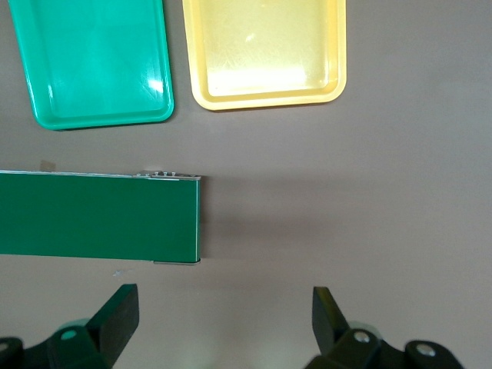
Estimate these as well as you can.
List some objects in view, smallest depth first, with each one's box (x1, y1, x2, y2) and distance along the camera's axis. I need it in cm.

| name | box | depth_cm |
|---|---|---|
| green box | [0, 171, 201, 264] | 51.4 |
| yellow plastic tray | [183, 0, 346, 110] | 51.9 |
| green plastic tray | [9, 0, 174, 130] | 52.7 |

